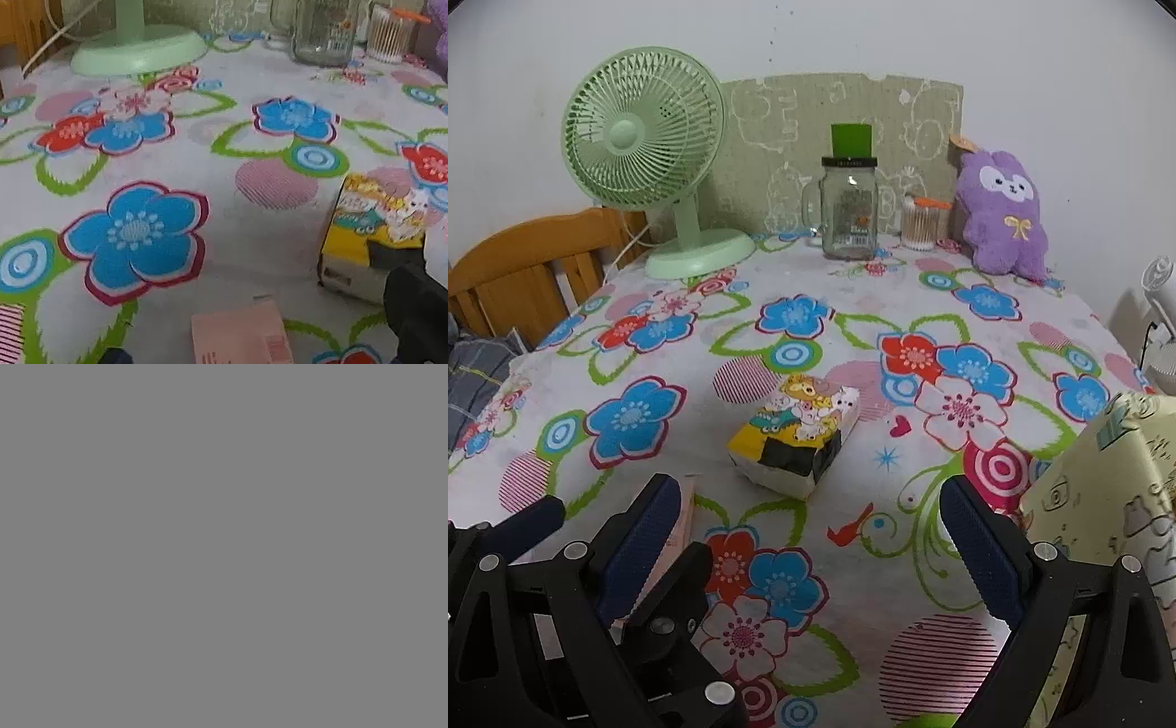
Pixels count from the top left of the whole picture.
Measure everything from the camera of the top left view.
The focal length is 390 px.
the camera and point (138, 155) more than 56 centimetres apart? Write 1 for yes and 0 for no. 0
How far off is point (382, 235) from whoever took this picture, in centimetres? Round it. 17 centimetres
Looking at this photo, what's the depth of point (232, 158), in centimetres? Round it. 27 centimetres
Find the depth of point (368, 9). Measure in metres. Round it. 0.53 metres
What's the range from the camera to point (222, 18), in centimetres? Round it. 56 centimetres
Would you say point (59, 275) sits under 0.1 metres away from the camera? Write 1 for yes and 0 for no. 0
